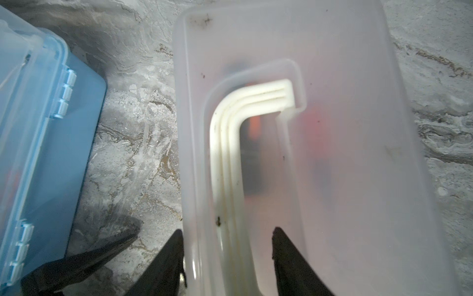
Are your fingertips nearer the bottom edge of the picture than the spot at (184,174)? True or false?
True.

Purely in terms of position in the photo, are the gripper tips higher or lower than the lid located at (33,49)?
Lower.

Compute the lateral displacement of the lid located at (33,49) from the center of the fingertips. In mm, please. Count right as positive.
-199

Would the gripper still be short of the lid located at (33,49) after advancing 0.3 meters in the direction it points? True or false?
False.

